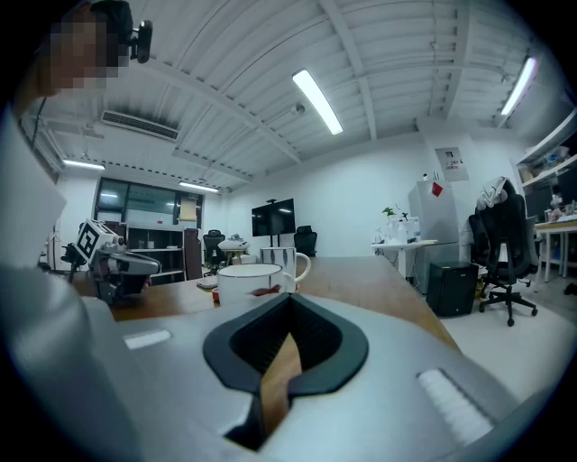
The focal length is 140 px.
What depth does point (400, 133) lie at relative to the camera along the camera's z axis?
6.264ft

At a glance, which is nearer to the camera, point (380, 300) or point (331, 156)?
point (380, 300)

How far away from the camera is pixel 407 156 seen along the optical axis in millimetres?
1851

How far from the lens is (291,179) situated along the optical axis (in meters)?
3.251

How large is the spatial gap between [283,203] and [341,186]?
1.221m

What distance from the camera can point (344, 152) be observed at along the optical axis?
8.387ft

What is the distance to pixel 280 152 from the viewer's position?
9.841 ft

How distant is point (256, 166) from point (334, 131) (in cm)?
239.4

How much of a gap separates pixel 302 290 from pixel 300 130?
111.68 inches

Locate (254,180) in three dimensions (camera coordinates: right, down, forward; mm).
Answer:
(-1147, -1431, 4039)

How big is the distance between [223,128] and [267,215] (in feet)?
6.577

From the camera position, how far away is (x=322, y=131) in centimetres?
231.7

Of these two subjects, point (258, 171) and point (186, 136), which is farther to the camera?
point (258, 171)

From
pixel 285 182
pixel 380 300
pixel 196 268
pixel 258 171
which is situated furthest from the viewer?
pixel 258 171

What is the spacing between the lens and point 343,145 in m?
2.571

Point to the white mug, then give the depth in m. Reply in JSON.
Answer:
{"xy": [251, 278], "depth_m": 0.117}

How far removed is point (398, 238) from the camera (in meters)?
1.103

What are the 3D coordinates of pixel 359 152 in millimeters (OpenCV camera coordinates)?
(1370, -1514, 2387)

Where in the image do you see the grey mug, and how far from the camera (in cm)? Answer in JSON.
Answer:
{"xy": [287, 260], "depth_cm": 25.8}
